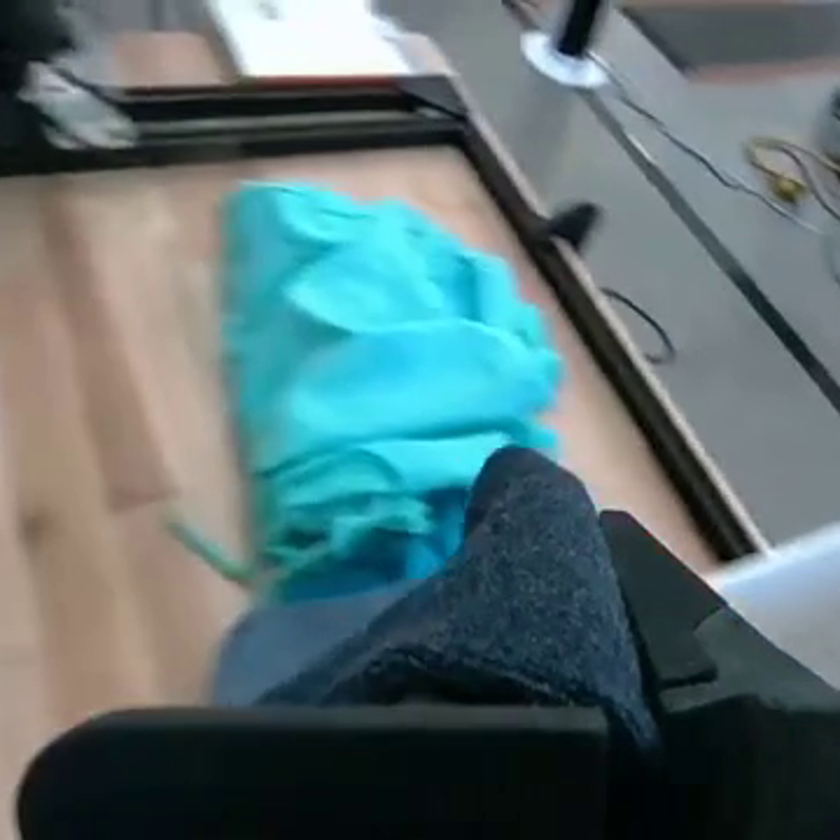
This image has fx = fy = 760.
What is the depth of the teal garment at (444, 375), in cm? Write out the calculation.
Actual size ~ 20.6 cm
Edge pixels: (232, 395), (560, 365)
Apparent size = sqrt((560 - 232)**2 + (395 - 365)**2) = 329 px
Distance from the camera = focal length * actual size / apparent size = 760 * 20.6 / 329 = 47.6 cm
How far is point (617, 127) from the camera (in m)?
2.535
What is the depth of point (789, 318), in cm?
220.3
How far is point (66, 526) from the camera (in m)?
0.415
